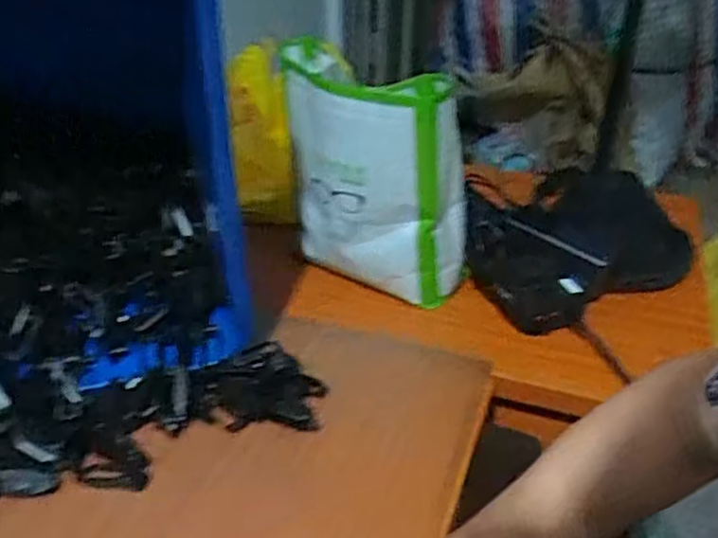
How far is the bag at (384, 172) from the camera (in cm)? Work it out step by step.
Endpoints: (283, 42), (440, 303)
Actual size ≈ 31.7 cm
Size in pixels = sqrt((440 - 283)^2 + (303 - 42)^2) = 305 px
Focal length ≈ 680 px
Depth = focal length * actual size / size in pixels = 680 * 31.7 / 305 = 70.7 cm
